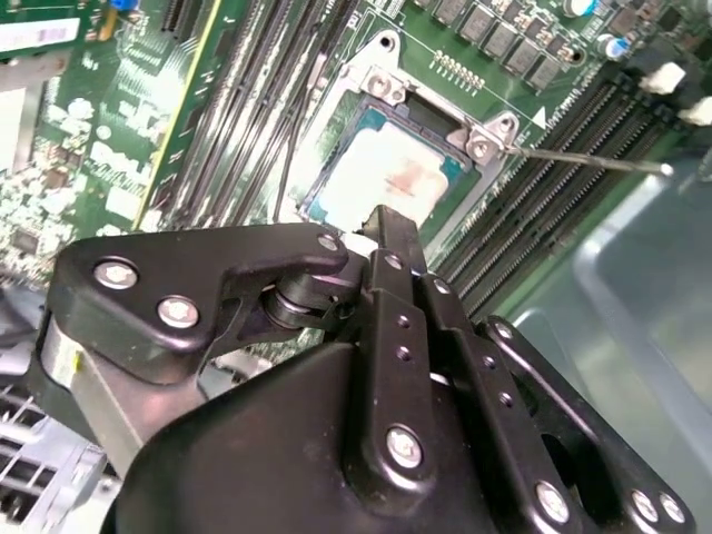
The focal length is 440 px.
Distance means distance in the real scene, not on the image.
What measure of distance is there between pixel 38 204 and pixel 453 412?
0.21 m

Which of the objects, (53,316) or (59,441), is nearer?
(53,316)

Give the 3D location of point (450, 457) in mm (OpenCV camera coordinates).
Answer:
(16, 32, 73)

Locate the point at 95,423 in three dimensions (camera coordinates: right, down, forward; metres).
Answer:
(-0.040, 0.025, 0.068)

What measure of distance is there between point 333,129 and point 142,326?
0.426 ft

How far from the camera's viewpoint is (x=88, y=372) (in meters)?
0.07

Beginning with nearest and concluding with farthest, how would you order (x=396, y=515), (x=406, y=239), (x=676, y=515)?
(x=396, y=515) < (x=676, y=515) < (x=406, y=239)

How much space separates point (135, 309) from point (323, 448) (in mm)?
35

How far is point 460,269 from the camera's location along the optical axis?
0.21 m

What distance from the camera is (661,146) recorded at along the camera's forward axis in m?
0.17

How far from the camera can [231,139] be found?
17.8 centimetres

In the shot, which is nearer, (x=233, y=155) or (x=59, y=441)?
(x=233, y=155)

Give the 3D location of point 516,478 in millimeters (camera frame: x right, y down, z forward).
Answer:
(25, 33, 66)

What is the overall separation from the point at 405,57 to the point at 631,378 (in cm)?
13.9

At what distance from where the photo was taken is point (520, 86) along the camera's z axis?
0.17 m

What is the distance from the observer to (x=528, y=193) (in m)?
0.19

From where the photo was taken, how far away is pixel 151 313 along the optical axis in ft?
0.22

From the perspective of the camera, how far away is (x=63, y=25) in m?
0.13

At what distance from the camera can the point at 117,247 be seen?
0.07 metres

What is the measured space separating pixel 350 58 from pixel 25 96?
0.13 meters

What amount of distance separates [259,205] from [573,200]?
136 millimetres

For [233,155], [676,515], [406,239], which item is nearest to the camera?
[676,515]

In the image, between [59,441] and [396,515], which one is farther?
[59,441]
